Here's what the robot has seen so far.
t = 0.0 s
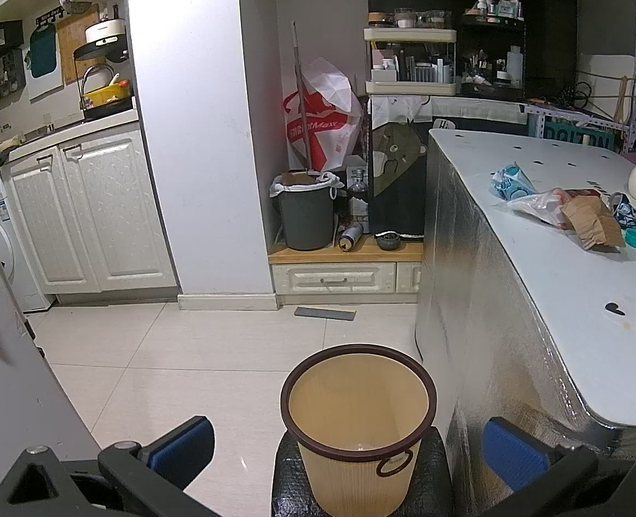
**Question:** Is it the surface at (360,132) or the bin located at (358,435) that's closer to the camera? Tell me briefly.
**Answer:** The bin located at (358,435) is nearer the lens.

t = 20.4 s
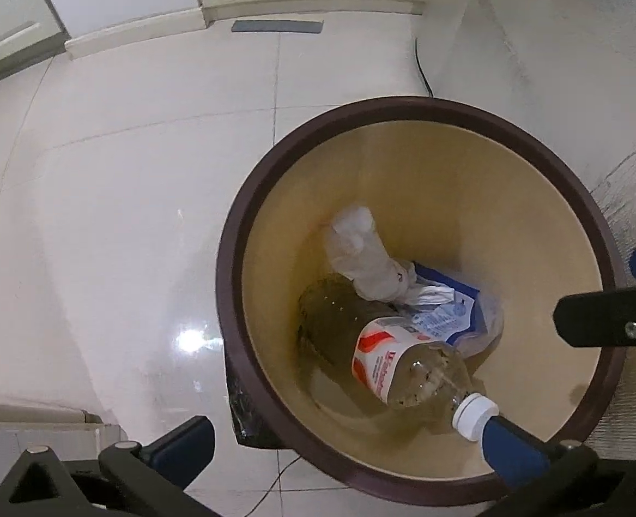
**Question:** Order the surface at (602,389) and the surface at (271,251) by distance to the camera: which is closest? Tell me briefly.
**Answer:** That would be the surface at (602,389).

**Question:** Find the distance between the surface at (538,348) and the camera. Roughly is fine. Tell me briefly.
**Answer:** Looks like 0.3 metres.

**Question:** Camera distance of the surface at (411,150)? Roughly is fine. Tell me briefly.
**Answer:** 0.3 metres or so.

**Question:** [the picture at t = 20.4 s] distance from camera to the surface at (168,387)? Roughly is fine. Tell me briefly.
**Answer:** I'd say 0.7 metres.

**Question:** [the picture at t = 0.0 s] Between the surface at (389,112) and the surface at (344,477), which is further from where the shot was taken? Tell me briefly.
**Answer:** The surface at (389,112) is farther.

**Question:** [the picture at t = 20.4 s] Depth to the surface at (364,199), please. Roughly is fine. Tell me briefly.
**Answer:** Its depth is about 0.3 metres.

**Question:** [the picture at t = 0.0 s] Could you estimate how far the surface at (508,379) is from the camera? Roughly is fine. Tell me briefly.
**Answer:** The camera is 0.5 metres from the surface at (508,379).

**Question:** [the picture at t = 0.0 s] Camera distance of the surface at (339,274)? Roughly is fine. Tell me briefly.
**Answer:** 1.6 metres, roughly.

